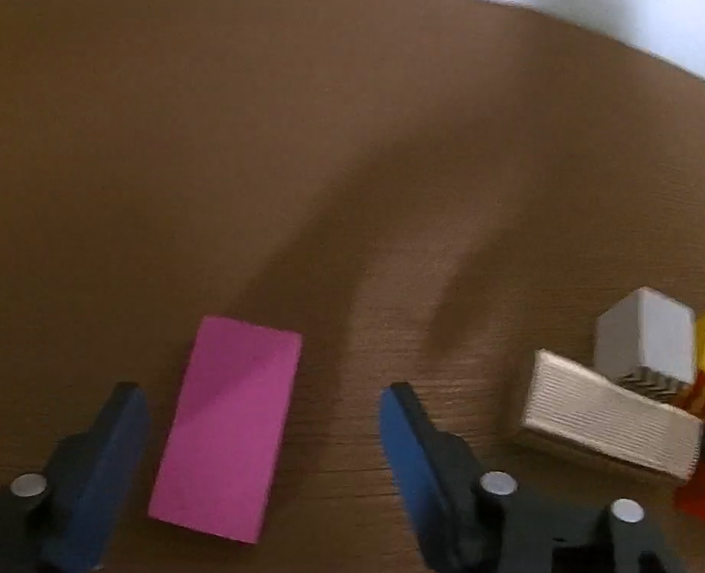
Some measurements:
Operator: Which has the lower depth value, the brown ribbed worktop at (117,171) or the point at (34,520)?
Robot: The nearer one is the point at (34,520).
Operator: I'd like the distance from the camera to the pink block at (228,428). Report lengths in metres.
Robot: Depth: 0.140 metres.
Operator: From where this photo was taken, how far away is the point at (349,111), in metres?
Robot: 0.226 metres or so.
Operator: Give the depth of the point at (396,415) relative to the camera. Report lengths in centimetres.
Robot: That's 10.6 centimetres.
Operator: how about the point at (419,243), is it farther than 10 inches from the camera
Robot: No
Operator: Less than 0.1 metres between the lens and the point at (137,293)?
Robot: No
